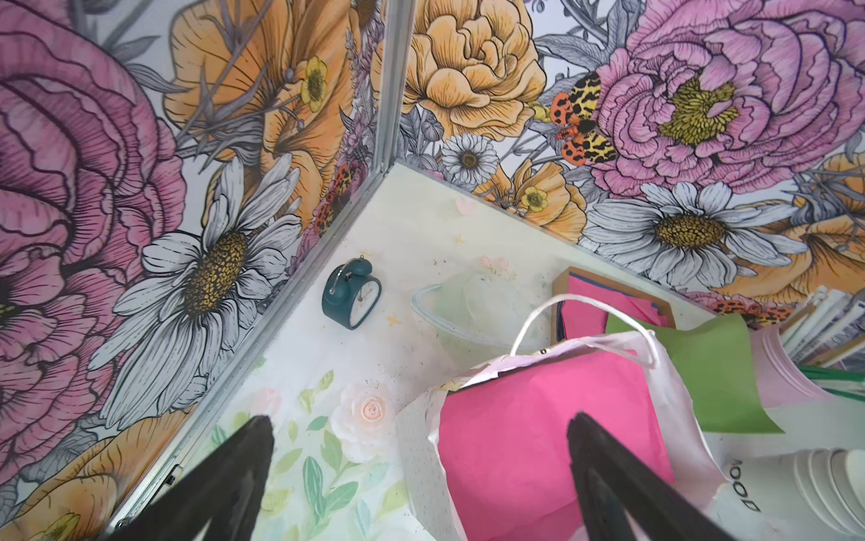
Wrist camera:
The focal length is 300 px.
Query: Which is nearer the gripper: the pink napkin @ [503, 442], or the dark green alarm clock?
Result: The pink napkin
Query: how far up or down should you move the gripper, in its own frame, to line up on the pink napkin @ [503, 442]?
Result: 0.153 m down
